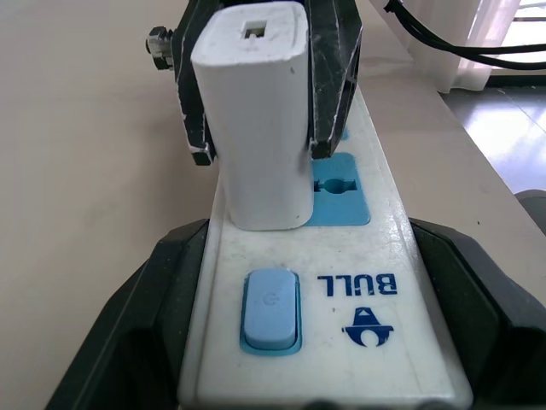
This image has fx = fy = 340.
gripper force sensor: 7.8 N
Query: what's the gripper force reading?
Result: 7.8 N
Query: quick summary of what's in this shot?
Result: Black gripper fingers are around a white plug-in adapter on a white strip with blue parts, on a pale tabletop.
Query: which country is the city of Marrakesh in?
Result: Morocco
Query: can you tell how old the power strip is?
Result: No, its age can't be told from the photo.
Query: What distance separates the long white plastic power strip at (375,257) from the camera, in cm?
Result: about 8 centimetres
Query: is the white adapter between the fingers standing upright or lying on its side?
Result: It's standing upright.
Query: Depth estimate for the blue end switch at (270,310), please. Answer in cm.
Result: about 7 centimetres
